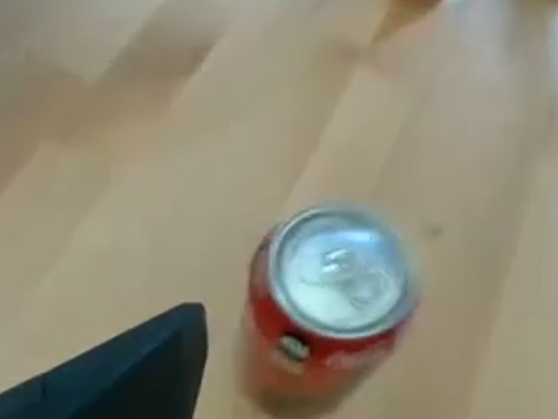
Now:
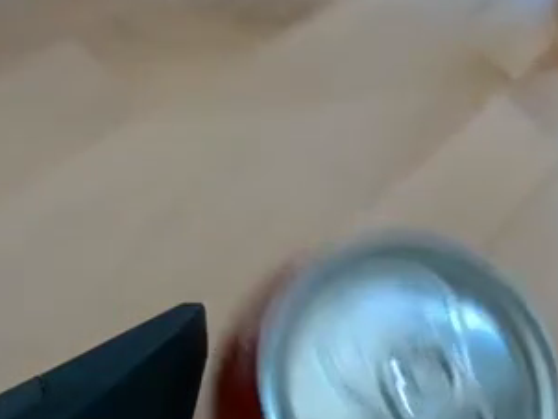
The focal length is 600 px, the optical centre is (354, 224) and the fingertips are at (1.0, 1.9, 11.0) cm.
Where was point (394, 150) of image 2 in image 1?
[296, 135]
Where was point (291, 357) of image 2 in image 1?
[283, 278]
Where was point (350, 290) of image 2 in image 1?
[298, 242]
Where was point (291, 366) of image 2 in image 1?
[285, 281]
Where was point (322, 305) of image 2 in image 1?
[288, 254]
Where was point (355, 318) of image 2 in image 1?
[304, 253]
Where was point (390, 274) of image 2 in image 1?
[316, 226]
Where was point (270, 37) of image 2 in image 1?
[181, 84]
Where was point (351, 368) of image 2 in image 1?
[308, 274]
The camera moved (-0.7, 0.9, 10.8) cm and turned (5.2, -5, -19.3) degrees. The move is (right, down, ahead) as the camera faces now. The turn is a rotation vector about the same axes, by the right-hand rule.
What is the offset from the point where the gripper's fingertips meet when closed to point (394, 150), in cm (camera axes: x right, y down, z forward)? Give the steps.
Match in image 1: (296, 135)
Lens distortion: small
With the camera's turn undone = (296, 135) rotated by (-5.2, 5, 19.3) degrees = (371, 184)
Parallax in y = 184 − 150 = 34 px
Pixels from centre = 184 − 224 = -40 px
Depth = (focal length × move down − pixels from centre × move ahead) / parallax = (600 × 0.9 − (-40) × 10.8) / 34 = (540 − (-432)) / 34 = 972 / 34 = 28.6 cm
Right of the camera = (x − centre x) × depth / focal length = (394 − 354) × 28.6 / 600 = 1.9 cm
Down from the camera = (y − centre y) × depth / focal length = (150 − 224) × 28.6 / 600 = -3.5 cm
Offset = (right, down, depth) − fingertips = (1.9, -3.5, 28.6) − (1.0, 1.9, 11.0) = (0.9, -5.4, 17.6) cm
If I closed now, would that point be between the fingertips? no
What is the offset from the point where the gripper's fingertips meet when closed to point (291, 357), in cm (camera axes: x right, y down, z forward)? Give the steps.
Match in image 1: (283, 278)
Lens distortion: small
With the camera's turn undone = (283, 278) rotated by (-5.2, 5, 19.3) degrees = (311, 314)
Parallax in y = 314 − 357 = -43 px
Pixels from centre = 314 − 224 = 90 px
Depth = (focal length × move down − pixels from centre × move ahead) / parallax = (600 × 0.9 − 90 × 10.8) / (-43) = (540 − 972) / (-43) = -432 / (-43) = 10.0 cm
Right of the camera = (x − centre x) × depth / focal length = (291 − 354) × 10.0 / 600 = -1.1 cm
Down from the camera = (y − centre y) × depth / focal length = (357 − 224) × 10.0 / 600 = 2.2 cm
Offset = (right, down, depth) − fingertips = (-1.1, 2.2, 10.0) − (1.0, 1.9, 11.0) = (-2.1, 0.3, -1.0) cm
If I closed now, would that point be between the fingertips? maybe
